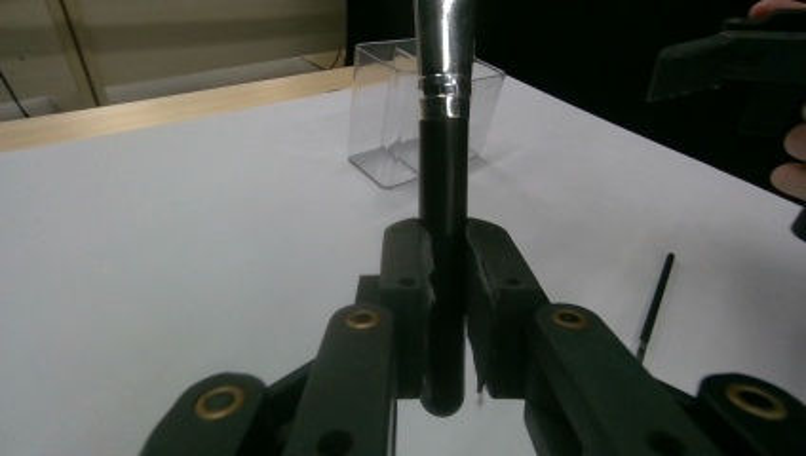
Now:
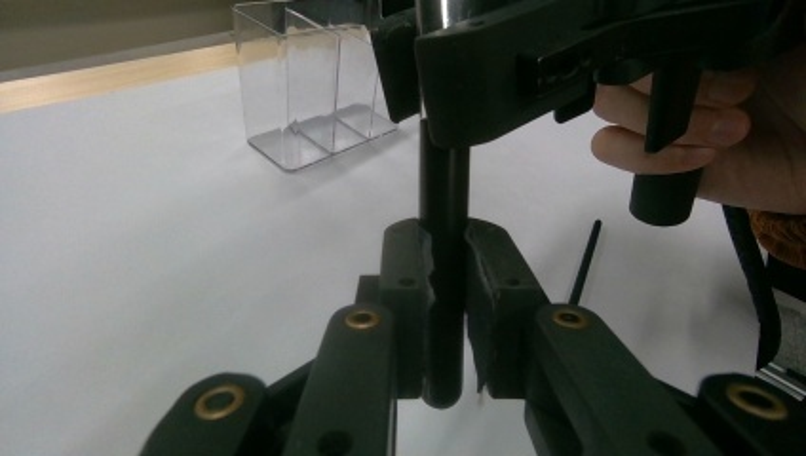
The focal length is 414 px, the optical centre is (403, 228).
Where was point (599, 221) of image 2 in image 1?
[672, 254]
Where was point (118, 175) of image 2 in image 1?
[243, 182]
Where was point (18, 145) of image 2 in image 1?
[165, 152]
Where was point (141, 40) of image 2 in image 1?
[226, 63]
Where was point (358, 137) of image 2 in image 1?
hidden
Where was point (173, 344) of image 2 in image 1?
[298, 327]
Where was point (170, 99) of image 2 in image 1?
[279, 118]
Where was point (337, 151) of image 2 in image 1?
hidden
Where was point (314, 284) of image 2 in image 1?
hidden
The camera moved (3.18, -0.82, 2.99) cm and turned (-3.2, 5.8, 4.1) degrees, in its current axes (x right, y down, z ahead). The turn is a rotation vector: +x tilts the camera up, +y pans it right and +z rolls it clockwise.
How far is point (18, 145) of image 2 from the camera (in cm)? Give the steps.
In image 1: (165, 152)
Lens distortion: small
Without the rotation = (165, 152) rotated by (3.2, -5.8, -4.1) degrees = (96, 142)
Shift in x = 96 - 18 = 78 px
Pixels from centre = 96 - 403 = -307 px
Depth = (focal length · move right - pixels from centre · move ahead) / shift = (414 · 3.18 - (-307) · 2.99) / 78 = (1316.52 - (-917.93)) / 78 = 2234.45 / 78 = 28.6 cm
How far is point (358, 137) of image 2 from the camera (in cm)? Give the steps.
In image 1: hidden, so can't triangulate
Estimated depth ≈ 34.2 cm
